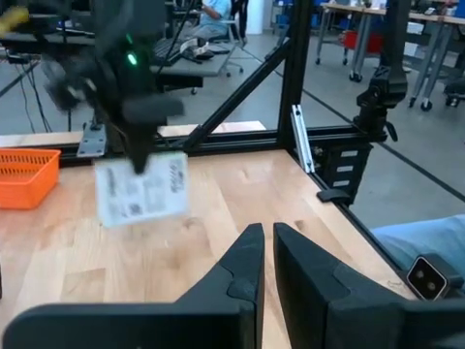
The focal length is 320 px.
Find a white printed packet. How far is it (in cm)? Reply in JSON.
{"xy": [139, 198], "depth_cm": 40.3}
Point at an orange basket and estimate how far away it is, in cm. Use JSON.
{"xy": [7, 174], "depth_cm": 54.8}
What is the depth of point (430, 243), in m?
0.776
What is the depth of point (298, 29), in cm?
58.4
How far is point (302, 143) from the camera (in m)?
0.649
